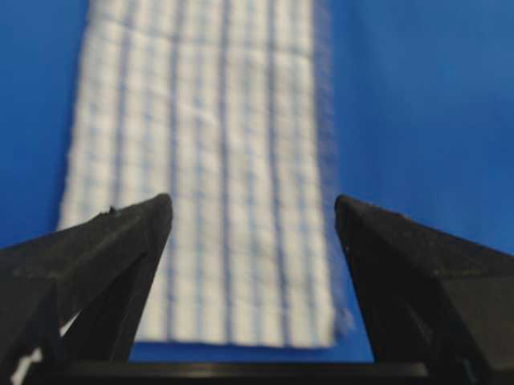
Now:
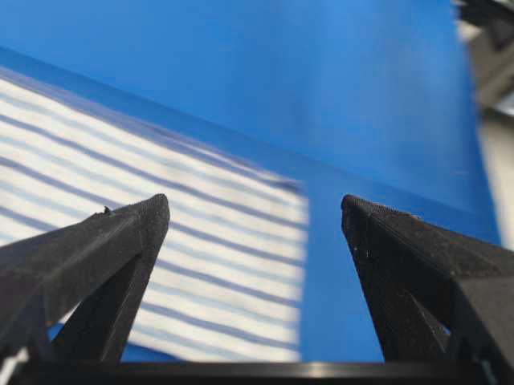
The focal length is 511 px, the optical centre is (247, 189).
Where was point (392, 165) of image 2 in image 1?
out of view
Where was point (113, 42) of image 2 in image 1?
out of view
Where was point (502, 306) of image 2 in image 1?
on the gripper
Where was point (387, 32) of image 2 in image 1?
out of view
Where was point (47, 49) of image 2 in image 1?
out of view
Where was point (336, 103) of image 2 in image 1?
out of view
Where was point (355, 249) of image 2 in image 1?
on the gripper
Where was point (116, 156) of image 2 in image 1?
out of view
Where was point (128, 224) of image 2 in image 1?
on the gripper
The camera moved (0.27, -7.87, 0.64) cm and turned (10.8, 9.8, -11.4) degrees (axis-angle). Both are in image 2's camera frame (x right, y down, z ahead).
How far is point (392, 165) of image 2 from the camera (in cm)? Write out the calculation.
Same point in image 1: out of view, so can't triangulate
Depth by eye ≈ 41.9 cm
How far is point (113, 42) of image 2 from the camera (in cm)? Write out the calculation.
Same point in image 1: out of view, so can't triangulate
Depth by eye ≈ 36.1 cm
